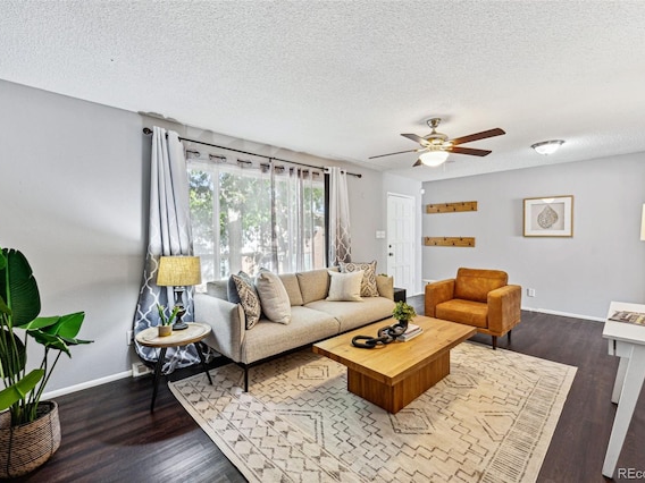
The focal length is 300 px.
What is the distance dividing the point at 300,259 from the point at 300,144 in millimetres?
1488

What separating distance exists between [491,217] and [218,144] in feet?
15.5

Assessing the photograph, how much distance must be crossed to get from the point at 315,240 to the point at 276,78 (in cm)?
246

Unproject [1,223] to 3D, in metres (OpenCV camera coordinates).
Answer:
(-2.37, -0.13, 2.30)

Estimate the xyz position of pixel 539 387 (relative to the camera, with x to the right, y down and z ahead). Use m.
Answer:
(1.83, 1.23, 2.53)

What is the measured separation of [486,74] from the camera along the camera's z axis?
2.13 meters

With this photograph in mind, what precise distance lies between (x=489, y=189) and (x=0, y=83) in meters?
6.27

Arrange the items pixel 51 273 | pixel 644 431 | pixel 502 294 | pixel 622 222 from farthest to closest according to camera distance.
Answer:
pixel 622 222 > pixel 502 294 > pixel 51 273 > pixel 644 431

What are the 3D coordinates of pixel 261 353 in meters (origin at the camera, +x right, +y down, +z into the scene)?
(-0.51, 0.95, 2.61)

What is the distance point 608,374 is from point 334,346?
2543 mm

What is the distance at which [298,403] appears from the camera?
2.37 meters

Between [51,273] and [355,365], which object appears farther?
[51,273]

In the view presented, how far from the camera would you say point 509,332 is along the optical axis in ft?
11.8

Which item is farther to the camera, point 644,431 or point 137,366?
point 137,366

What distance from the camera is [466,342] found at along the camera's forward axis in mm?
3573

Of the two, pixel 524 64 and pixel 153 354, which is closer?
pixel 524 64

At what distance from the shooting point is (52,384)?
2480mm

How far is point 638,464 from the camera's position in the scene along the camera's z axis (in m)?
1.68

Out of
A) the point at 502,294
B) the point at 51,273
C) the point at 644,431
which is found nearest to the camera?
the point at 644,431

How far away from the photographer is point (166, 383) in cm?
272

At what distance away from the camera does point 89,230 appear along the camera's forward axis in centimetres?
265

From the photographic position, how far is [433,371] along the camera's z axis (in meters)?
2.56

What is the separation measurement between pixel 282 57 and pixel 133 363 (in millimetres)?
2901
